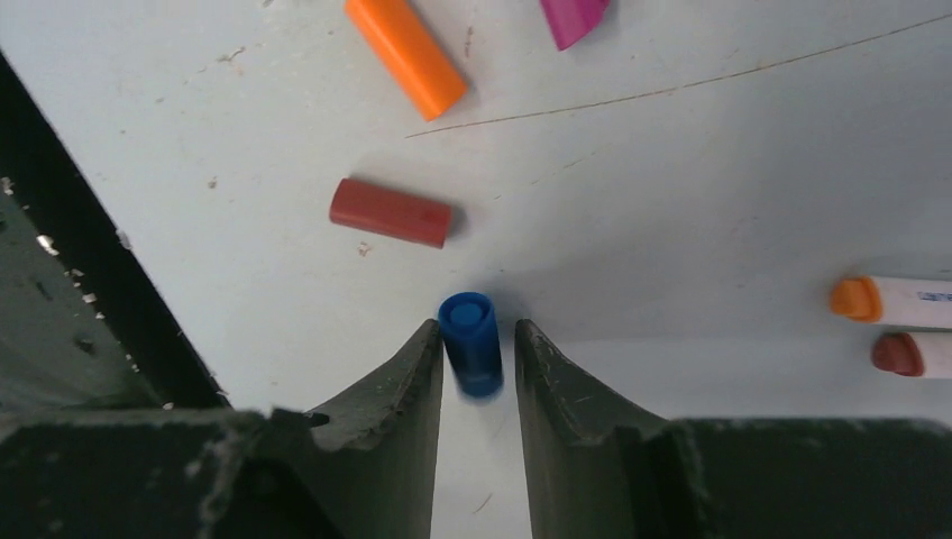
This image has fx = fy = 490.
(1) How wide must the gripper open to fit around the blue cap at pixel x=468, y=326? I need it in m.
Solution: 0.014 m.
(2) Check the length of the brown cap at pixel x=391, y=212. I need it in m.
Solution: 0.031 m.
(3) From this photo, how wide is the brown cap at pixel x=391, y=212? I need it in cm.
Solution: 1.2 cm.
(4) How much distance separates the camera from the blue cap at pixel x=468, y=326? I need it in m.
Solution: 0.129 m.
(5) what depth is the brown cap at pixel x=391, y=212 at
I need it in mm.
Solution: 126 mm.
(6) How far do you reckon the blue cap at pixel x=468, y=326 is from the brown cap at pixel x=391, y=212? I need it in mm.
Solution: 36 mm.
